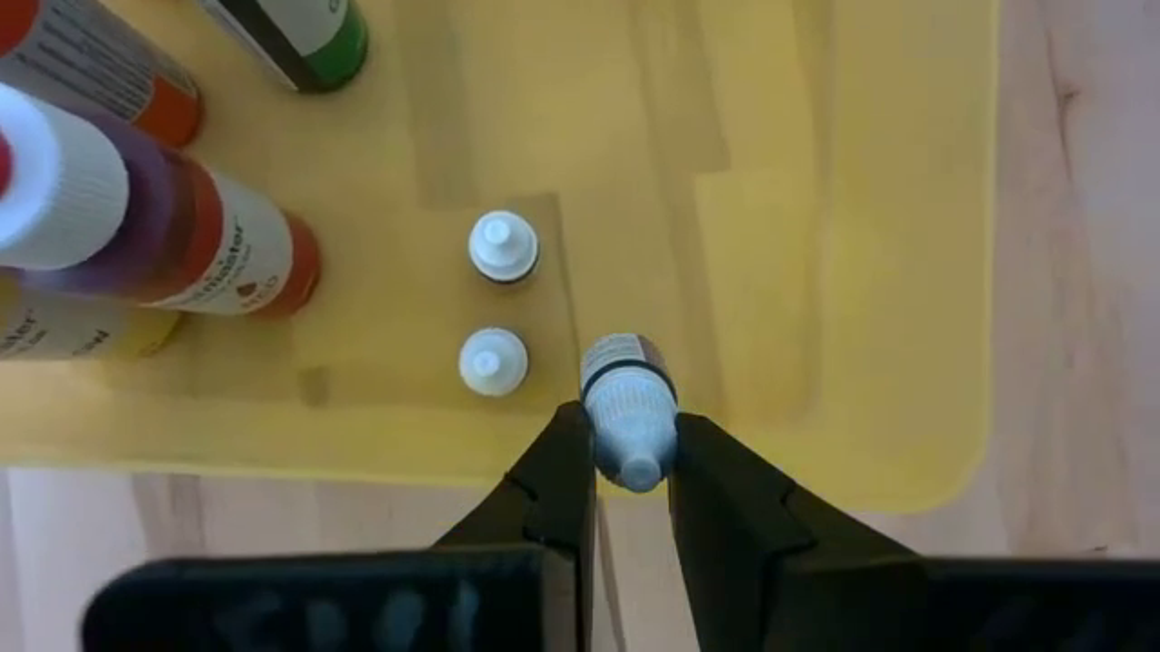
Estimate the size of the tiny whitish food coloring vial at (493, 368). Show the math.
Actual size ≈ 1.7 cm
Edges: (493, 328), (493, 395)
Size in pixels = 395 - 328 = 67 px
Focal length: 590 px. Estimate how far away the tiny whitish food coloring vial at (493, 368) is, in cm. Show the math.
Distance = focal length · actual size / size in pixels = 590 · 1.7 / 67 = 15.0 cm
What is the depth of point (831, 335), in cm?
19.2
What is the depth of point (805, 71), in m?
0.196
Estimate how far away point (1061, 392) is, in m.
0.196
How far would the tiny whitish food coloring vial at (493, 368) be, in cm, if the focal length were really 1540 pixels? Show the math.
Distance = focal length · actual size / size in pixels = 1540 · 1.7 / 67 = 39.1 cm
